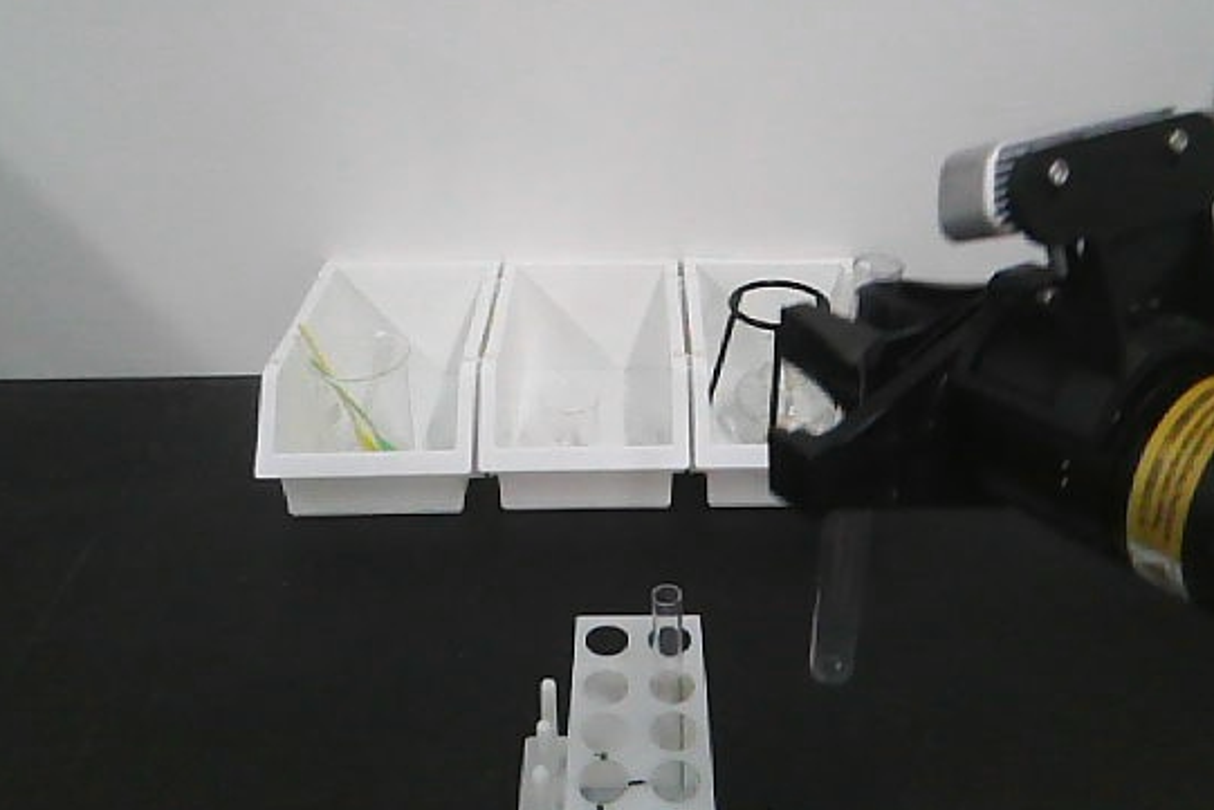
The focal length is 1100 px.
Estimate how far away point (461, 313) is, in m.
0.988
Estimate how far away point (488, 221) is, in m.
0.969
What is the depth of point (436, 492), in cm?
82.5
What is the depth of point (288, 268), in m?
0.985
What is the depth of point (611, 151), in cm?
94.7
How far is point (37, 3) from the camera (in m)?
0.880
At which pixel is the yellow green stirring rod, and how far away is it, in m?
(373, 438), 0.900 m
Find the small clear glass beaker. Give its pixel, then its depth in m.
(568, 427), 0.923 m
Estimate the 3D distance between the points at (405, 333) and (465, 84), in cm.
23.3
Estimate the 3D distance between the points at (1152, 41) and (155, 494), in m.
0.894
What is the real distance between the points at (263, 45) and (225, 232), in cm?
17.5
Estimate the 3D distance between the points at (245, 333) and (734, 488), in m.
0.485
